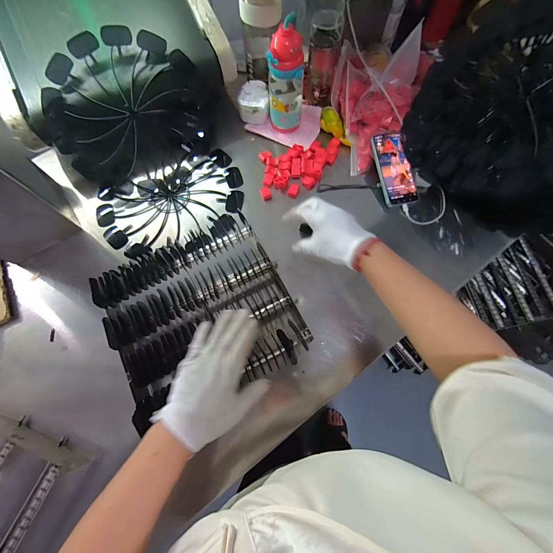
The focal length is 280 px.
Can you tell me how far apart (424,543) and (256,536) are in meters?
0.13

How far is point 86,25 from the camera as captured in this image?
0.59 metres

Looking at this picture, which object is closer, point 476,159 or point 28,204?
point 28,204

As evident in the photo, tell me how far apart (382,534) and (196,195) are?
637 mm

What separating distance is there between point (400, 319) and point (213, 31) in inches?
27.99

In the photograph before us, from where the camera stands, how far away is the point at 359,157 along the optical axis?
0.64 m

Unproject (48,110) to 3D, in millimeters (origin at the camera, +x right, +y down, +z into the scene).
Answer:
(-465, -338, 571)

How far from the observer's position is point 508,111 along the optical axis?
51.9cm

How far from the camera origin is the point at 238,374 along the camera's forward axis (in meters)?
0.37

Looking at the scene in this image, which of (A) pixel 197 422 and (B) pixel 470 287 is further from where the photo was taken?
(B) pixel 470 287

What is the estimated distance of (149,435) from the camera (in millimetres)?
344

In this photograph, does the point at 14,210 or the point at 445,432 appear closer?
the point at 445,432

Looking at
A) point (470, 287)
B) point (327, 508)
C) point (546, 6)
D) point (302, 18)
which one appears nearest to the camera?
point (327, 508)

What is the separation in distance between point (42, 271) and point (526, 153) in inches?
38.55

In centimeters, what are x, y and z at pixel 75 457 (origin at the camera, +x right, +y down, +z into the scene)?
(-33.6, 30.3, 46.8)

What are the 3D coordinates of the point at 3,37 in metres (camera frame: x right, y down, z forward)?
(-0.567, -0.495, 0.581)

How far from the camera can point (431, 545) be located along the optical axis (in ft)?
0.60

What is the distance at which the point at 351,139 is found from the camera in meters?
0.67

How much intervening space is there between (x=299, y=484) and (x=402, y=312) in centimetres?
23.2

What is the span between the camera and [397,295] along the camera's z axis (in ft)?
1.19

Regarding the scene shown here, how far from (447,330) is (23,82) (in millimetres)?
887

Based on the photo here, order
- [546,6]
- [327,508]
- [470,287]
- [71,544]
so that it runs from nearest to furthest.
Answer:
[327,508] → [71,544] → [546,6] → [470,287]

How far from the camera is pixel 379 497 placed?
0.741 ft
